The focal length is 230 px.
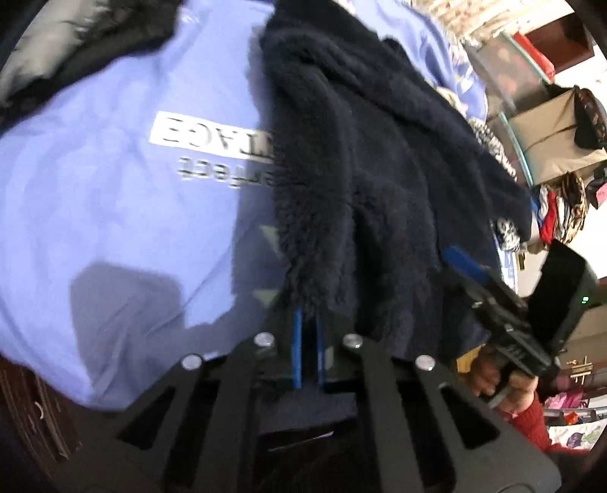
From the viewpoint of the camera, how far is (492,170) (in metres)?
0.390

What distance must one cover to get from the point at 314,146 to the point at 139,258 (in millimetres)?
149

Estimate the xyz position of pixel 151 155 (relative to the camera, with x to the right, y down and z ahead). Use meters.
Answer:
(-0.118, -0.064, 0.141)

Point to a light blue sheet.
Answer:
(95, 197)

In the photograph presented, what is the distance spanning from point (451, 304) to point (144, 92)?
1.281ft

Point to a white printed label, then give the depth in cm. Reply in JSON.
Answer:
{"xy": [205, 132], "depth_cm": 17.1}

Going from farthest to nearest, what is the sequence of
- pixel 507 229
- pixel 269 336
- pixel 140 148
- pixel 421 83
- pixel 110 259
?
1. pixel 507 229
2. pixel 421 83
3. pixel 140 148
4. pixel 110 259
5. pixel 269 336

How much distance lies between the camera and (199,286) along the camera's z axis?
143 millimetres

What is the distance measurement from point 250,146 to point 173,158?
0.228 feet

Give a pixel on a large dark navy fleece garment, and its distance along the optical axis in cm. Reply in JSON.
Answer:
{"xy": [364, 159], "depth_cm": 22.1}

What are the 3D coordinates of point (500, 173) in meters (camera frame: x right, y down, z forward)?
(0.438, -0.150, 0.376)

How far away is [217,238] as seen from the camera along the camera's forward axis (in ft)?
0.521

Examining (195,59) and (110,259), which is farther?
(195,59)

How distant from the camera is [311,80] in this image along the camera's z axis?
181mm

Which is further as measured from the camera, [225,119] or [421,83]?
[421,83]

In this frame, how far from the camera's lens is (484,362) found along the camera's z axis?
16.8cm

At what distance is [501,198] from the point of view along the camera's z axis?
0.400 m

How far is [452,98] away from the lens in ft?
1.579

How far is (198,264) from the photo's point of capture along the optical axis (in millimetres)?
146

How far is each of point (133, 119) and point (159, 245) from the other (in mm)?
113
